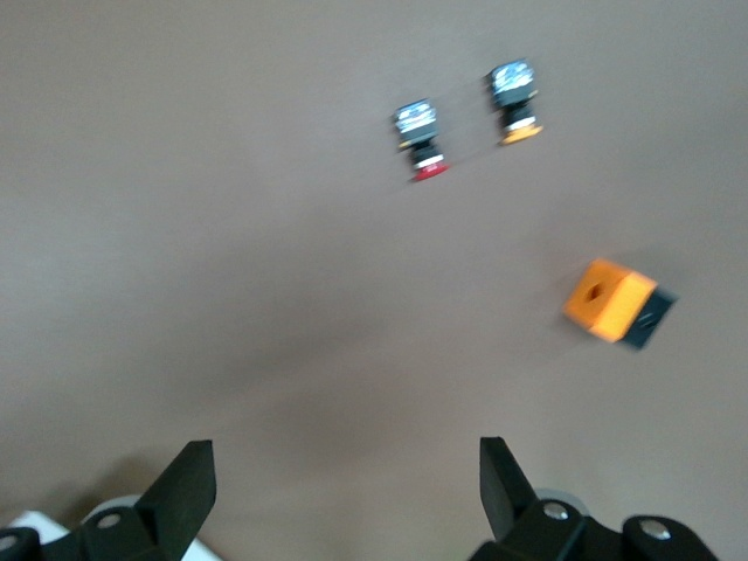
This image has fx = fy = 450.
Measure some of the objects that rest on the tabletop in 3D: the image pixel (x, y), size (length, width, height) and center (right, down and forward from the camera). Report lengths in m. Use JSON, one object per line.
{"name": "orange and black block", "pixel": [613, 302], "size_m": [0.079, 0.071, 0.073], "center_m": [0.275, 0.025, 0.516]}

